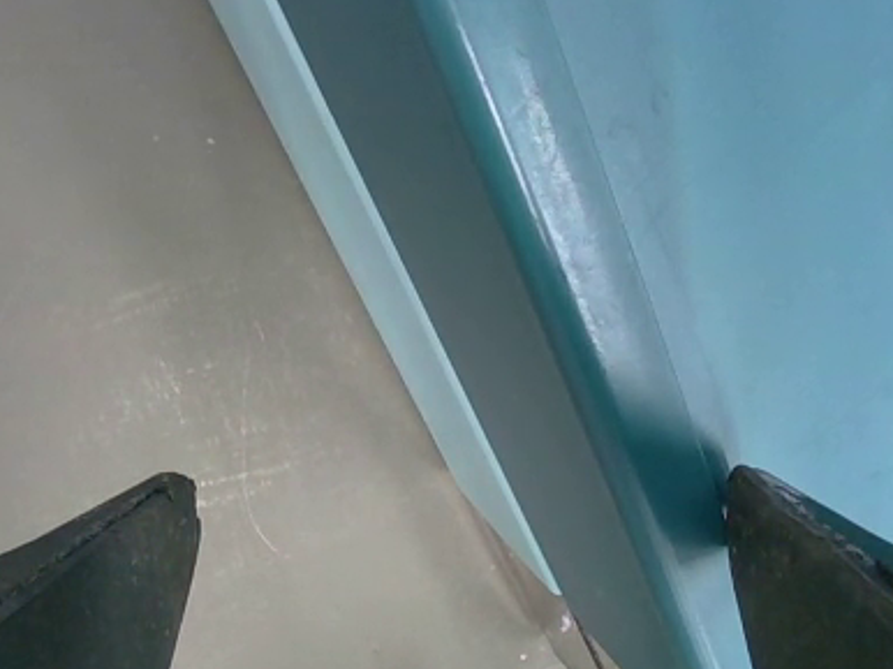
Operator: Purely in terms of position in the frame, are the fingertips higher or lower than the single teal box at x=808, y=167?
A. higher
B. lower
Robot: B. lower
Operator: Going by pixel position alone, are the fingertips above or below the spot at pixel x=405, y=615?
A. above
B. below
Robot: A. above
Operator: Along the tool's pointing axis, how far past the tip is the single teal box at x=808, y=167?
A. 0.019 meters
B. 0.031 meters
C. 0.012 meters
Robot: B. 0.031 meters
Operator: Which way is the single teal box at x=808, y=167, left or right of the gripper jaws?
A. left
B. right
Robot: B. right
